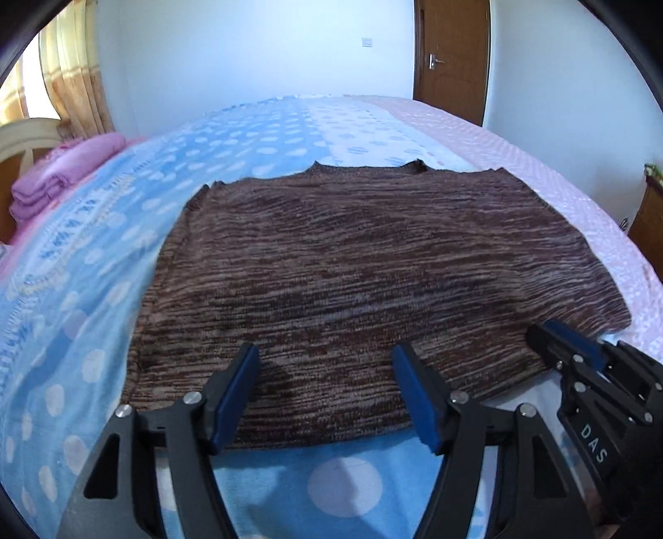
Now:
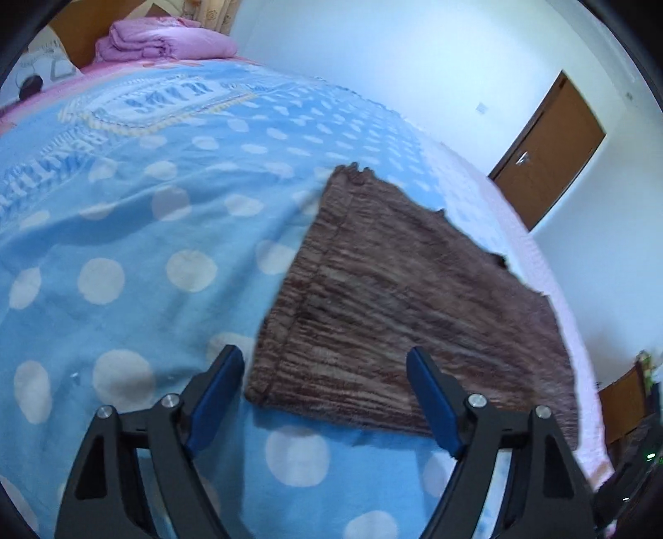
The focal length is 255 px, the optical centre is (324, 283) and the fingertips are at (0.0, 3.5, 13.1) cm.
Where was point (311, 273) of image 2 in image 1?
[142, 327]
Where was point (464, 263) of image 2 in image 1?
[328, 205]
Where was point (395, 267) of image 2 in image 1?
[221, 270]
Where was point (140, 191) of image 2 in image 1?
[57, 328]
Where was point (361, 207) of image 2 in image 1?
[198, 230]
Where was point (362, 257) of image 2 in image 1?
[186, 283]
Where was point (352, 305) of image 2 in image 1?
[179, 334]
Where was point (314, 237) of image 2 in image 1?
[149, 291]
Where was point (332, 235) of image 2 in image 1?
[162, 280]
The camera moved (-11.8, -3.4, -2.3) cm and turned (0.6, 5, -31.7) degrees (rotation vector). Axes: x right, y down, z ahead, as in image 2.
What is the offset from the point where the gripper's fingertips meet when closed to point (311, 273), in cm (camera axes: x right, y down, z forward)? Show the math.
In image 1: (142, 327)
Lens distortion: too large to triangulate
Depth ≈ 14.7 cm
Right of the camera = (x - centre x) × depth / focal length = (311 - 324) × 14.7 / 255 = -0.7 cm
Down from the camera = (y - centre y) × depth / focal length = (273 - 283) × 14.7 / 255 = -0.6 cm
Offset = (right, down, depth) - fingertips = (-0.7, -0.6, 14.7) - (0.0, 3.5, 13.1) = (-0.7, -4.1, 1.6) cm
Between the fingers? no
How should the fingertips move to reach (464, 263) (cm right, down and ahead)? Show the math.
In image 1: (328, 205)
Lens distortion: too large to triangulate
Depth ≈ 22.7 cm
Right of the camera ≈ 14.0 cm
Down from the camera ≈ -2.0 cm
Offset = (right, down, depth) - fingertips = (14.0, -2.0, 22.7) - (0.0, 3.5, 13.1) = (14.0, -5.5, 9.6) cm
Between the fingers? no
